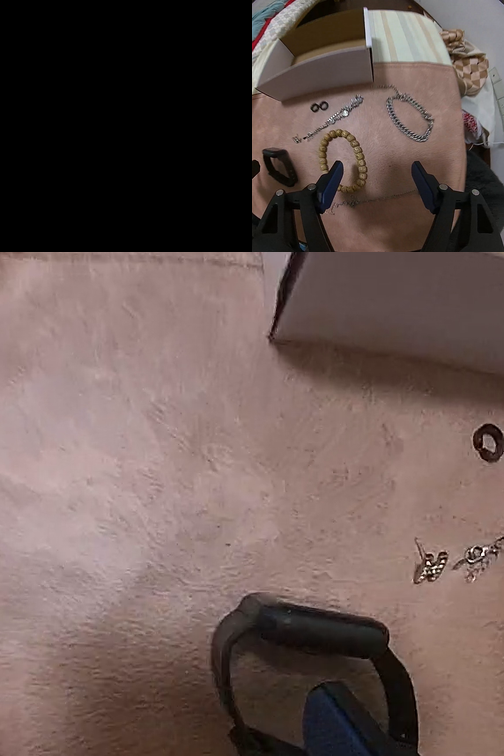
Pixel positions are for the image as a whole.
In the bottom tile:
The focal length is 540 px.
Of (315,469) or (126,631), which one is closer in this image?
(126,631)

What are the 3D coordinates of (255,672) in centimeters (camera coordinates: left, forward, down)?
(-0.3, 16.1, 5.1)

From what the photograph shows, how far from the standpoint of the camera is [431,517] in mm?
182

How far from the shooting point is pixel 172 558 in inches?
6.38

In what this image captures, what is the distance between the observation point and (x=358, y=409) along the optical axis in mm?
184

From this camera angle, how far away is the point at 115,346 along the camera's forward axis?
6.75 inches

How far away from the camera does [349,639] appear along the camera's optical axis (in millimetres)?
144

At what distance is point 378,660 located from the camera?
0.164 metres

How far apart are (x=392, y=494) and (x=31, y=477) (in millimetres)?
119

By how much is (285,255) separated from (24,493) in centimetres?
10.7

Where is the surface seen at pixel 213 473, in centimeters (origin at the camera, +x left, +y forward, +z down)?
(1.2, 17.0, -0.9)

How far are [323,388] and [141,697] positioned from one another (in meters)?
0.116

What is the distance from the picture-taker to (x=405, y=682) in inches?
6.44

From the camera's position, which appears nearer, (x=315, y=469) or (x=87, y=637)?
(x=87, y=637)

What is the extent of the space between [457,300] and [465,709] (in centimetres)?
13.2

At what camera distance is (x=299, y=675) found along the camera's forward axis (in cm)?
16.3
